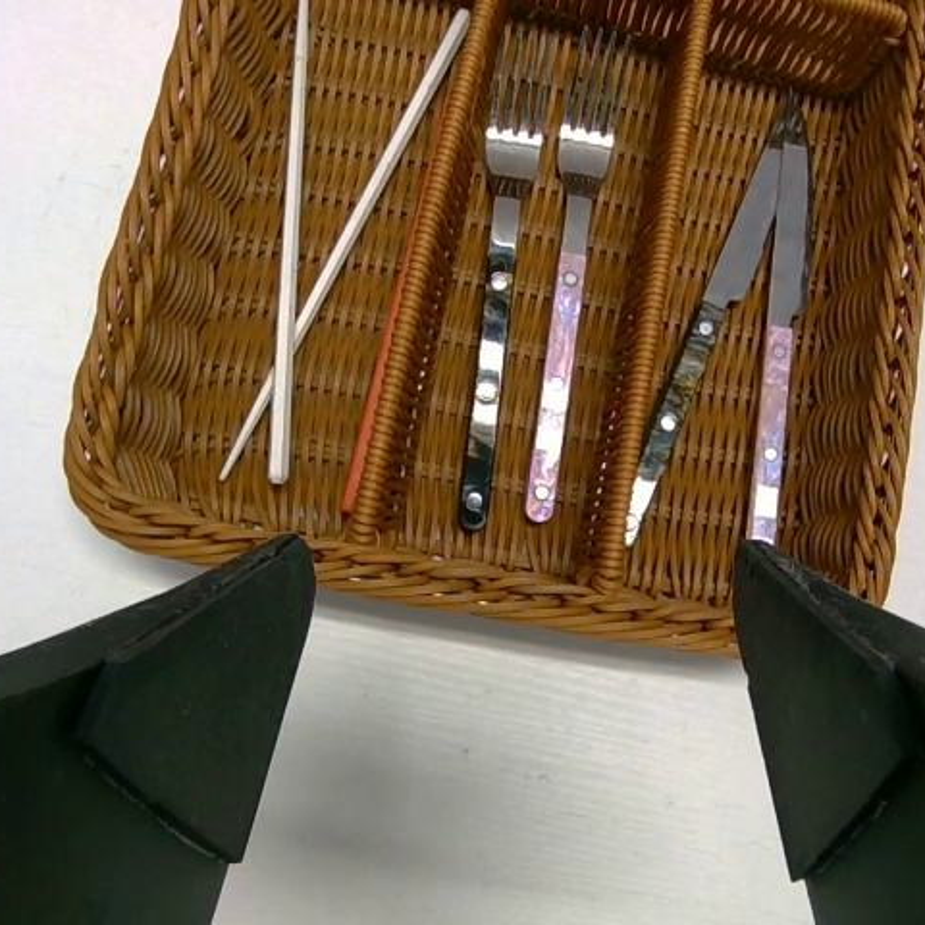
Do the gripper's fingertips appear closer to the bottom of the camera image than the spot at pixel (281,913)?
no
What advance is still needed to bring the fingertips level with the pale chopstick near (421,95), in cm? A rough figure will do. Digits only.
25
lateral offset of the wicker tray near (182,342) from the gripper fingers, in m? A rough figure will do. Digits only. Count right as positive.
-0.14
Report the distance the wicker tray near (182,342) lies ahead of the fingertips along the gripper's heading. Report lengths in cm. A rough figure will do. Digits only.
14
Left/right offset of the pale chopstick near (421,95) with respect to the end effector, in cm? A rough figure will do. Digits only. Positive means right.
-5
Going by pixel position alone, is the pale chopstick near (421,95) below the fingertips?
no
